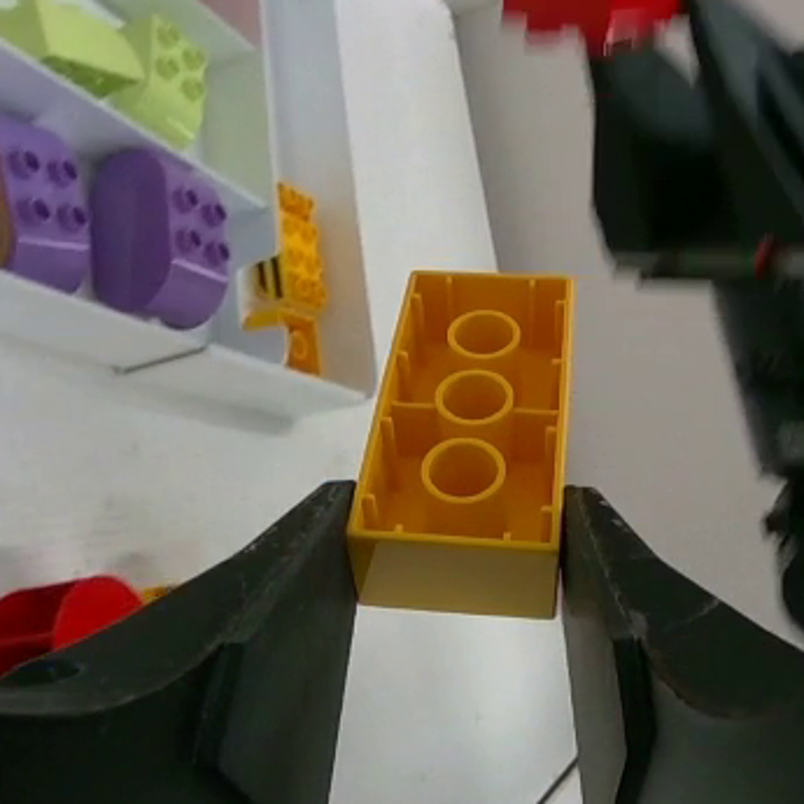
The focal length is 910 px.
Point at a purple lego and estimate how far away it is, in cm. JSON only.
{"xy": [159, 217], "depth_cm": 32.6}
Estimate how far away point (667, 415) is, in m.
0.82
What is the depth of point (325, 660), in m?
0.12
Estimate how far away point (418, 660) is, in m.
0.53
